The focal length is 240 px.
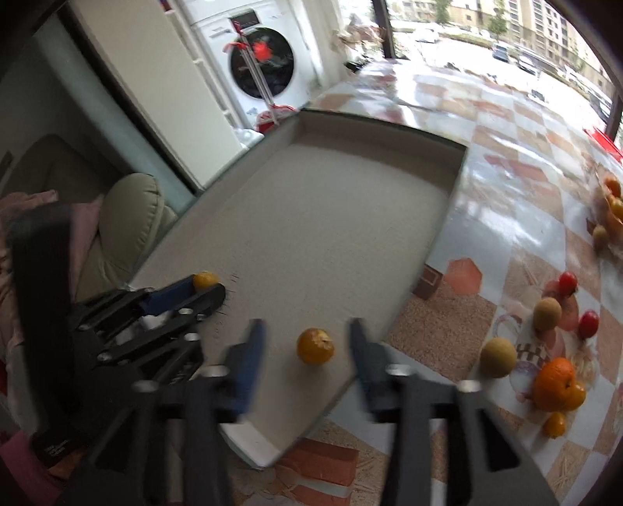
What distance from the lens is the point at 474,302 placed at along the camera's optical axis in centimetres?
13.6

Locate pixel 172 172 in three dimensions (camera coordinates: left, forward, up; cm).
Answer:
(53.1, 80.1, 37.9)

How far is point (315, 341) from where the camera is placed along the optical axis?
0.132 m

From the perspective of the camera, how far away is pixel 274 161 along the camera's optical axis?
260 millimetres

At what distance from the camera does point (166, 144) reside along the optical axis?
683 millimetres

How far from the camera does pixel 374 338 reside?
0.145 m

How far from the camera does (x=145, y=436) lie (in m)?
0.044

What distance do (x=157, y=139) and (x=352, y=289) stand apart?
89.2cm

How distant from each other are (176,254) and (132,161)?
74.8 centimetres

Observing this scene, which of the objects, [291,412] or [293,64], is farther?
[293,64]

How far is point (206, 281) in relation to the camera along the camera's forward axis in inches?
6.85

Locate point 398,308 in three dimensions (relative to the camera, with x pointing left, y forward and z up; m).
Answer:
(-0.062, 0.150, -0.028)

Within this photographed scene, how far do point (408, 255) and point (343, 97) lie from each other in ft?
1.015

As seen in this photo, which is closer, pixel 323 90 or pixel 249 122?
pixel 249 122

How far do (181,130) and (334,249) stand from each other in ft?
2.806

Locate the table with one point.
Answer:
[506,155]

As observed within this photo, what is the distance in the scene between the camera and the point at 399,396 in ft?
0.220
